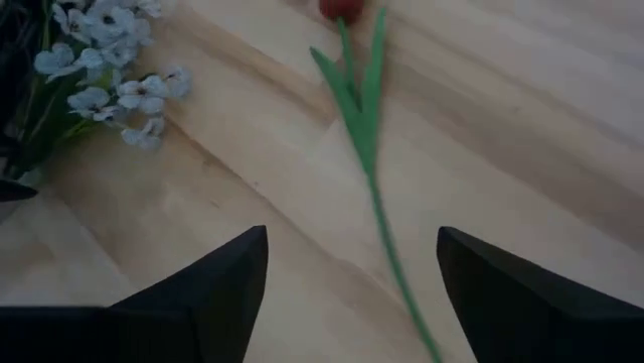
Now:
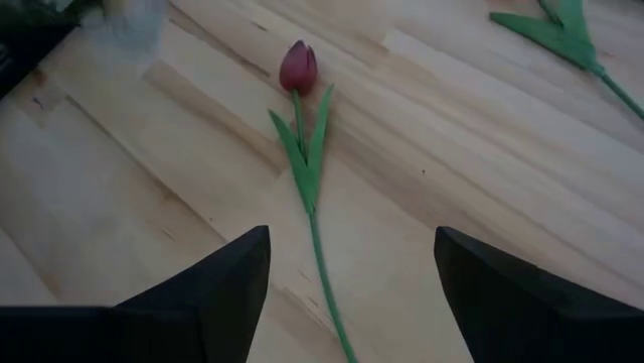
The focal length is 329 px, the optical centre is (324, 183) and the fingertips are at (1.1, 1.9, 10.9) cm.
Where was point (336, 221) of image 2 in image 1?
[400, 179]
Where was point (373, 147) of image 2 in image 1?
[444, 83]
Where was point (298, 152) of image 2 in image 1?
[349, 98]
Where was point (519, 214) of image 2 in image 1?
out of view
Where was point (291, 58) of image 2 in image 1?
out of view
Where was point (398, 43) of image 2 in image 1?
out of view
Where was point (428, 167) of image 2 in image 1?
[518, 102]
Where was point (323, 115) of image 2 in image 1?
[377, 48]
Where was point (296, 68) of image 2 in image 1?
out of view
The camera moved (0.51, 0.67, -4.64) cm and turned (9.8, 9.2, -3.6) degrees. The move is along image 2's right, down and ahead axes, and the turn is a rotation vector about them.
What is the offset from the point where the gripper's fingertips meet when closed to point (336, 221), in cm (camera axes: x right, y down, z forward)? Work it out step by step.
Match in image 1: (400, 179)
Lens distortion: small
Without the rotation = (400, 179) rotated by (-9.8, -9.2, 3.6) degrees = (345, 238)
Shift in y = 238 - 221 = 17 px
Pixels from centre = 238 - 183 = 55 px
Depth = (focal length * move down - pixels from centre * move ahead) / shift = (329 * 0.67 - 55 * (-4.64)) / 17 = (220.43 - (-255.2)) / 17 = 475.63 / 17 = 28.0 cm
Right of the camera = (x - centre x) * depth / focal length = (336 - 324) * 28.0 / 329 = 1.0 cm
Down from the camera = (y - centre y) * depth / focal length = (221 - 183) * 28.0 / 329 = 3.2 cm
Offset = (right, down, depth) - fingertips = (1.0, 3.2, 28.0) - (1.1, 1.9, 10.9) = (-0.1, 1.3, 17.1) cm
Between the fingers? no
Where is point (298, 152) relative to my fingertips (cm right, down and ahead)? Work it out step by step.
Match in image 1: (349, 98)
Lens distortion: small
Without the rotation = (349, 98) rotated by (-9.8, -9.2, 3.6) degrees = (299, 156)
Shift in y = 156 - 152 = 4 px, too small to triangulate
Depth by eye ~ 28.9 cm
Right of the camera = (x - centre x) * depth / focal length = (298 - 324) * 28.9 / 329 = -2.3 cm
Down from the camera = (y - centre y) * depth / focal length = (152 - 183) * 28.9 / 329 = -2.7 cm
Offset = (right, down, depth) - fingertips = (-2.3, -2.7, 28.9) - (1.1, 1.9, 10.9) = (-3.4, -4.6, 18.0) cm
Between the fingers? no
